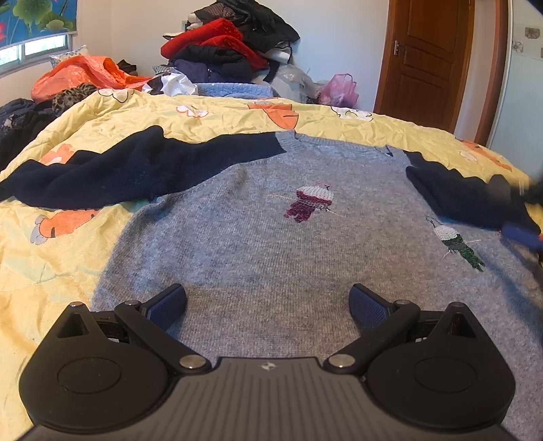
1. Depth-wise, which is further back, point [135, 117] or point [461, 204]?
point [135, 117]
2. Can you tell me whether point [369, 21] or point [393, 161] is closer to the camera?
point [393, 161]
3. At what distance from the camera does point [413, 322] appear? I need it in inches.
3.0 in
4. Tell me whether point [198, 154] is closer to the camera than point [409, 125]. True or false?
true
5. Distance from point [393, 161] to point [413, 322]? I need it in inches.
12.2 in
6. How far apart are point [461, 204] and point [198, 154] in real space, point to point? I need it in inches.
12.3 in
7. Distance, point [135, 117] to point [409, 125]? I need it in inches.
23.8 in
